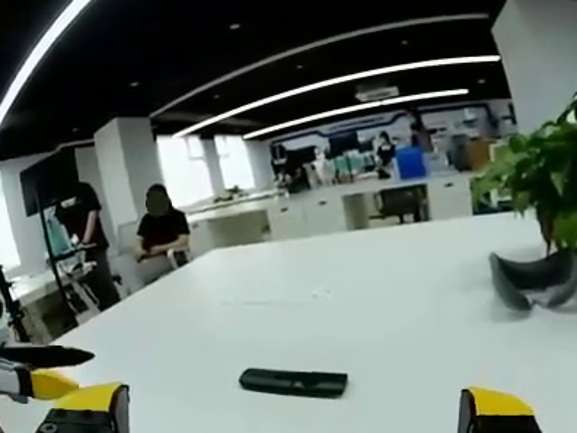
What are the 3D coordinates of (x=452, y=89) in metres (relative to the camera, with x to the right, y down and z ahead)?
(2.697, -2.163, 4.274)

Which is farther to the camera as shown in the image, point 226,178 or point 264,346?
point 226,178

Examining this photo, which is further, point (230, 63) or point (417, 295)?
point (230, 63)

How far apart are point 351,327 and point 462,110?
16.628 ft

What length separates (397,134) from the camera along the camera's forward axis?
4769mm

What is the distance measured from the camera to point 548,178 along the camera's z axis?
1.137 feet

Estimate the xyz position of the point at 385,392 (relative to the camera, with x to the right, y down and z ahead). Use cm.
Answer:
(11.7, 20.9, 31.0)

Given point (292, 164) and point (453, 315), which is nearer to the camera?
point (453, 315)

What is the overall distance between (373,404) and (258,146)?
16.578 feet

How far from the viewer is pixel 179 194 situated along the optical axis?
4559 millimetres

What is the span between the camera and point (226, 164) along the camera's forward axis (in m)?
5.011

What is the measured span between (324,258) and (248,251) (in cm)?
42.0

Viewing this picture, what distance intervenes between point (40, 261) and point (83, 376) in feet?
11.281

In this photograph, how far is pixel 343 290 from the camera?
0.646 meters

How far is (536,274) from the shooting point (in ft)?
1.276

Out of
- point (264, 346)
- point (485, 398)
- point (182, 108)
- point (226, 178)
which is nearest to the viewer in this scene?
point (485, 398)

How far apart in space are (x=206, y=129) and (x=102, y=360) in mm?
4884

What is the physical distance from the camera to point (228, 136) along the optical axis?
16.644ft

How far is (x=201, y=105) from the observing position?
4.219 metres

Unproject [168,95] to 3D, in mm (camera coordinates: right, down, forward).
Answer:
(-1476, -1517, 3386)

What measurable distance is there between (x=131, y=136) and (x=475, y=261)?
393.0 centimetres

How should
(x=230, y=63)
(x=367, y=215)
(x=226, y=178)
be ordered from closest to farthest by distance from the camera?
(x=230, y=63) < (x=367, y=215) < (x=226, y=178)

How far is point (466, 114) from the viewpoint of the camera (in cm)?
420.9
